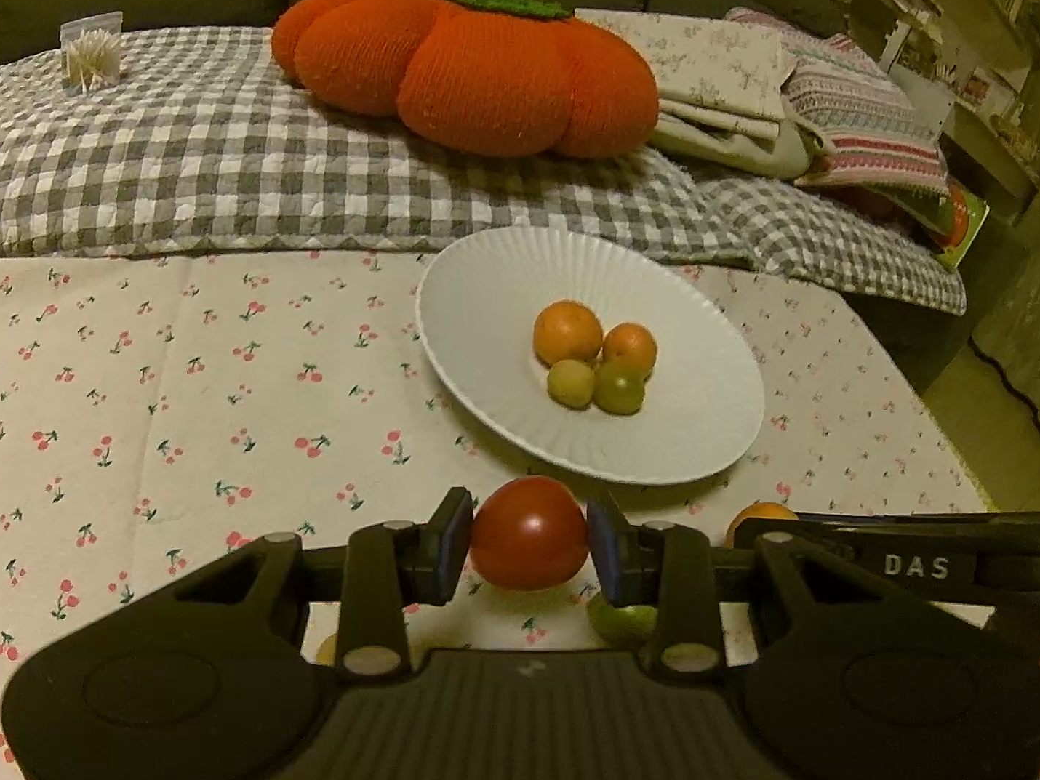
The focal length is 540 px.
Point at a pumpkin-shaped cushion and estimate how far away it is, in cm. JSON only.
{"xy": [483, 80], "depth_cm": 33.7}
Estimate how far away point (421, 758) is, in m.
0.044
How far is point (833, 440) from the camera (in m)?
0.362
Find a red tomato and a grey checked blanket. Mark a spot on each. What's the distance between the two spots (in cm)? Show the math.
Red tomato: pixel (531, 526), depth ~ 14.5 cm
Grey checked blanket: pixel (204, 152), depth ~ 31.0 cm
Gap across the image ~ 30.5 cm
Depth gap = 31.0 - 14.5 = 16.5 cm
Total distance = sqrt(gap across the image**2 + depth gap**2) = sqrt(30.5**2 + 16.5**2) = 34.7 cm
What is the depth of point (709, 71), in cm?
59.7
